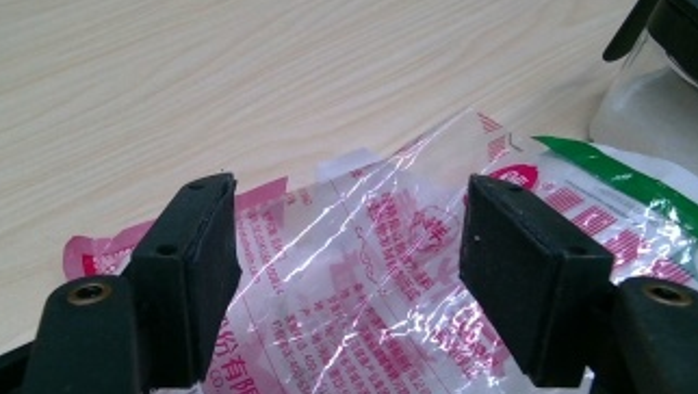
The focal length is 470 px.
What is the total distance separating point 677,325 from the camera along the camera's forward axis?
6.5cm

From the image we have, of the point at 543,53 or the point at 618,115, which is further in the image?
the point at 543,53

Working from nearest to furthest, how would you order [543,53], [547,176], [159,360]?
[159,360]
[547,176]
[543,53]

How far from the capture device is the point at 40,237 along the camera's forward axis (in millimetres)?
216

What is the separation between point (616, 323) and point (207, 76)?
27.4 cm

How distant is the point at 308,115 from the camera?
0.273 m

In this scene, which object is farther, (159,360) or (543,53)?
(543,53)

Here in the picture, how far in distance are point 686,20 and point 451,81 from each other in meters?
0.124

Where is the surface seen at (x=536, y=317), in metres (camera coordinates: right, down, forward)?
(0.031, 0.020, 0.080)

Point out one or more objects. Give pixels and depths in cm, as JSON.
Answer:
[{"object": "bag", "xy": [382, 310], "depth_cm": 15.8}]

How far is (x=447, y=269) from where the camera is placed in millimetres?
161

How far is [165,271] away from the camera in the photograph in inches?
2.79

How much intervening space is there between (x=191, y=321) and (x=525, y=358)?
0.058 meters

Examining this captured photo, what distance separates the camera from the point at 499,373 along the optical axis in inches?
5.29

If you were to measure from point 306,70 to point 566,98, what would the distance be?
15.7 centimetres

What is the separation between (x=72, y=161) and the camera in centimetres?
24.8

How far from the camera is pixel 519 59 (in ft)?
1.017

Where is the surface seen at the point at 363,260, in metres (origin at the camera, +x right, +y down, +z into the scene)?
(0.005, 0.022, 0.163)
